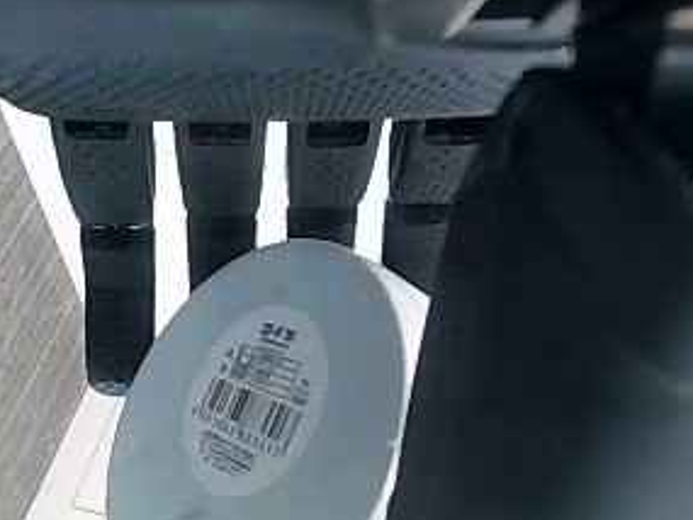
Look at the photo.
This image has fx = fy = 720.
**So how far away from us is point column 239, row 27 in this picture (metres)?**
0.065m

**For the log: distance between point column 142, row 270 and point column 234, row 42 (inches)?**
3.7in

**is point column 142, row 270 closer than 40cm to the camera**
yes

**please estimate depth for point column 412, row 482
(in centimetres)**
6.6cm

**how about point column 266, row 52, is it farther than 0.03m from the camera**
yes

